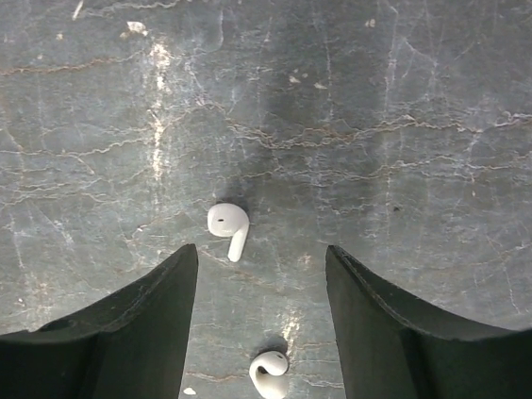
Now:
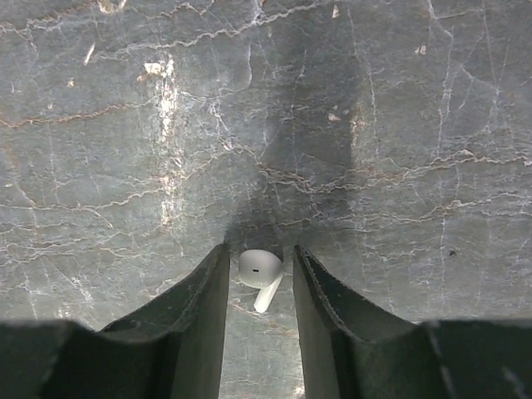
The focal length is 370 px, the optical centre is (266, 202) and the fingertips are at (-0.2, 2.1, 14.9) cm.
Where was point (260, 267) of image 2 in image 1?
[226, 217]
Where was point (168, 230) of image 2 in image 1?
[144, 178]
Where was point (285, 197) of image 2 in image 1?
[250, 151]
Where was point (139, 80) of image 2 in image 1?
[122, 37]
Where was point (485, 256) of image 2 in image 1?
[424, 213]
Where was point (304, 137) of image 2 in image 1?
[267, 96]
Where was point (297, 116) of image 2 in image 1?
[262, 77]
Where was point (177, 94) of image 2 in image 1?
[156, 52]
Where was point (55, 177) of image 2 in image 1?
[42, 124]
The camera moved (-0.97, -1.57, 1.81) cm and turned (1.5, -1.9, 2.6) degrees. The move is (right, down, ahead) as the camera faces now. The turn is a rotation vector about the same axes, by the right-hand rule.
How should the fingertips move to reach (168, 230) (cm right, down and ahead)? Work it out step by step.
Same point in image 1: (144, 178)
Lens distortion: small
Corrected for the turn = (144, 178) rotated by (-1.5, 1.9, -2.6) degrees = (157, 193)
Parallax in y = 193 - 230 = -37 px
Pixels from centre = 193 - 202 = -9 px
Depth = (focal length * move down - pixels from centre * move ahead) / parallax = (370 * (-1.57) - (-9) * 1.81) / (-37) = (-580.9 - (-16.29)) / (-37) = -564.61 / (-37) = 15.3 cm
Right of the camera = (x - centre x) * depth / focal length = (168 - 266) * 15.3 / 370 = -4.1 cm
Down from the camera = (y - centre y) * depth / focal length = (230 - 202) * 15.3 / 370 = 1.2 cm
From the fingertips = (right, down, depth) - fingertips = (-4.1, 1.2, 15.3) - (-0.2, 2.1, 14.9) = (-3.9, -0.9, 0.4) cm
Between the fingers? maybe
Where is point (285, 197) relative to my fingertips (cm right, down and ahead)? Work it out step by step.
Same point in image 1: (250, 151)
Lens distortion: small
Corrected for the turn = (250, 151) rotated by (-1.5, 1.9, -2.6) degrees = (260, 161)
Parallax in y = 161 - 197 = -36 px
Pixels from centre = 161 - 202 = -41 px
Depth = (focal length * move down - pixels from centre * move ahead) / parallax = (370 * (-1.57) - (-41) * 1.81) / (-36) = (-580.9 - (-74.21)) / (-36) = -506.69 / (-36) = 14.1 cm
Right of the camera = (x - centre x) * depth / focal length = (285 - 266) * 14.1 / 370 = 0.7 cm
Down from the camera = (y - centre y) * depth / focal length = (197 - 202) * 14.1 / 370 = -0.2 cm
From the fingertips = (right, down, depth) - fingertips = (0.7, -0.2, 14.1) - (-0.2, 2.1, 14.9) = (0.9, -2.3, -0.8) cm
Between the fingers? no
